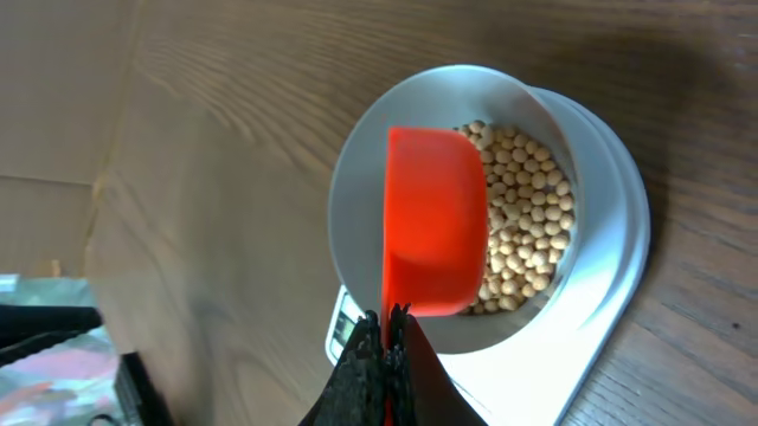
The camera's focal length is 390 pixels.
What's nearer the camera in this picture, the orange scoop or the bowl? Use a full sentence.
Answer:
Of the bowl and the orange scoop, the one nearer the lens is the orange scoop.
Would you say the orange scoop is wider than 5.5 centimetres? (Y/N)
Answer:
N.
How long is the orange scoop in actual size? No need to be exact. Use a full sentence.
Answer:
Judging from the image, the orange scoop is about 5 centimetres long.
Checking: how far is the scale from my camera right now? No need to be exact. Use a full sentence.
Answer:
From the viewpoint of this photo, the scale is 19 centimetres away.
